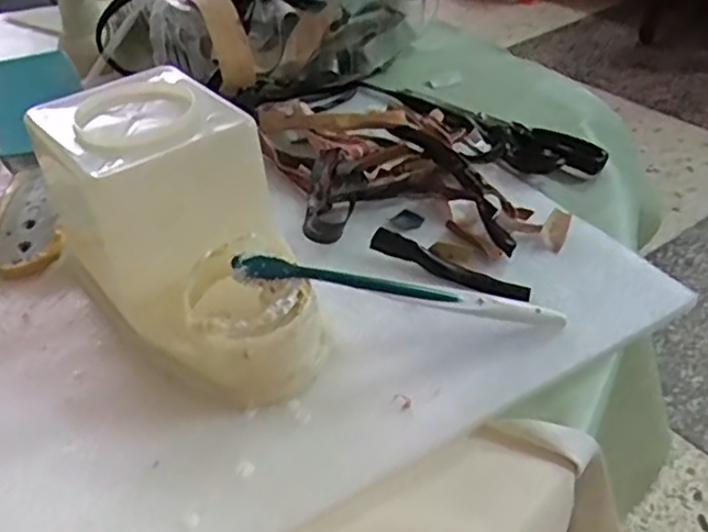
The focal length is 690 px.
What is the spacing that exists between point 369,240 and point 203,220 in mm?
125

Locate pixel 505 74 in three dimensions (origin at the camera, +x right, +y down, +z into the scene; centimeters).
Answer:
(16.0, -20.3, 72.6)

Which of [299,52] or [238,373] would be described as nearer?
[238,373]

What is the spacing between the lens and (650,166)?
1.807 metres

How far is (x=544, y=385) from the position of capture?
36.6cm

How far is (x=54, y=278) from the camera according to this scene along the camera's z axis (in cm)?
45.9

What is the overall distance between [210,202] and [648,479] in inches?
19.83

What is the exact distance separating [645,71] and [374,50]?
170.7 cm

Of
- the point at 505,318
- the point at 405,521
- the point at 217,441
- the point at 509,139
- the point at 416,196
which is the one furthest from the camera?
the point at 509,139

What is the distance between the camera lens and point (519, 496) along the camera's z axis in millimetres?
325

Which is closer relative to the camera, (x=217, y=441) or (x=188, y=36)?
(x=217, y=441)

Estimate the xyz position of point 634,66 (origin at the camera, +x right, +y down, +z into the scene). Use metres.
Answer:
(0.854, -0.607, 2.087)

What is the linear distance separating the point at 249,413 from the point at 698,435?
3.436 ft

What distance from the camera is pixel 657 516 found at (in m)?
1.050

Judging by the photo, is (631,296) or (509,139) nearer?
(631,296)

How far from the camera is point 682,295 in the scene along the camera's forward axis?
40.5cm

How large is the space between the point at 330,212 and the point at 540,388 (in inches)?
7.85

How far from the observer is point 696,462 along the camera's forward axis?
1.119m

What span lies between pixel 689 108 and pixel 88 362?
6.676 feet

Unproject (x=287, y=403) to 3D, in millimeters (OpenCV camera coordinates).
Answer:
(-35, 72, 360)

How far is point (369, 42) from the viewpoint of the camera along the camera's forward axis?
26.38 inches

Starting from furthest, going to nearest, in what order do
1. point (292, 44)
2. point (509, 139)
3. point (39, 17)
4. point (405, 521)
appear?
point (39, 17) > point (292, 44) > point (509, 139) > point (405, 521)

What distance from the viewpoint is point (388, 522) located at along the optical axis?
1.028 ft
